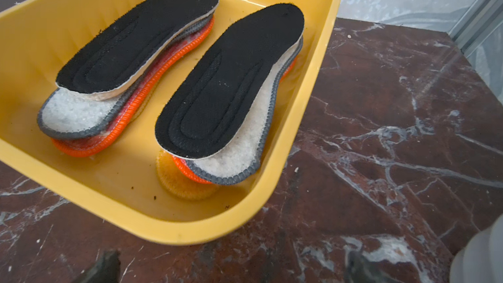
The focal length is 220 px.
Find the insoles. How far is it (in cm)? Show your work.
Pixel: (229, 80)
Edges: (190, 73), (275, 103)
Apparent size = sqrt((275 - 190)^2 + (103 - 73)^2) = 90 px
True size ≈ 8.1 cm
Distance from the camera = focal length * true size / apparent size = 220 * 8.1 / 90 = 19.8 cm
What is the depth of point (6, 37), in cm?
18.3
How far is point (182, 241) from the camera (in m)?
0.093
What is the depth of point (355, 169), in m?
0.202
